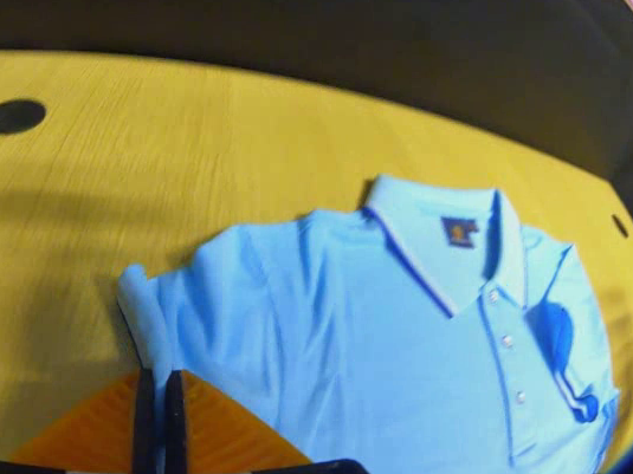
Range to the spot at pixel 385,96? ~408 millimeters
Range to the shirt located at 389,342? ~198 millimeters
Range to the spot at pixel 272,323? ~182 millimeters
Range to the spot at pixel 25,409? ~110 millimeters
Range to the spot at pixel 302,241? ~220 millimeters
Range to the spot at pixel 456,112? ~438 millimeters
